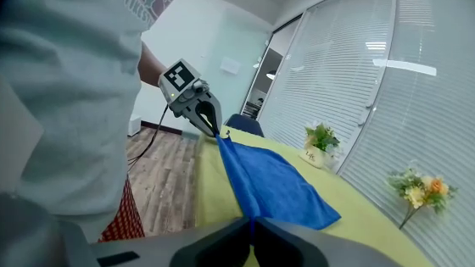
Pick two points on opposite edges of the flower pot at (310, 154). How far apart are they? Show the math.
True size ≈ 10.8 cm
Opposite edges: (301, 150), (323, 161)
Size in the image = √((323 − 301)² + (161 − 150)²) = 25 px
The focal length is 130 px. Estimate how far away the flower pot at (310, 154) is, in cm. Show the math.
Depth = focal length × true size ÷ size in the image = 130 × 10.8 ÷ 25 = 56.2 cm
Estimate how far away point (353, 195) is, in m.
0.39
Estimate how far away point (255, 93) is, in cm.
254.0
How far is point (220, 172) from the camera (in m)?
0.23
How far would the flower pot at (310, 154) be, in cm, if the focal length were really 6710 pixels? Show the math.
Depth = focal length × true size ÷ size in the image = 6710 × 10.8 ÷ 25 = 2898.7 cm
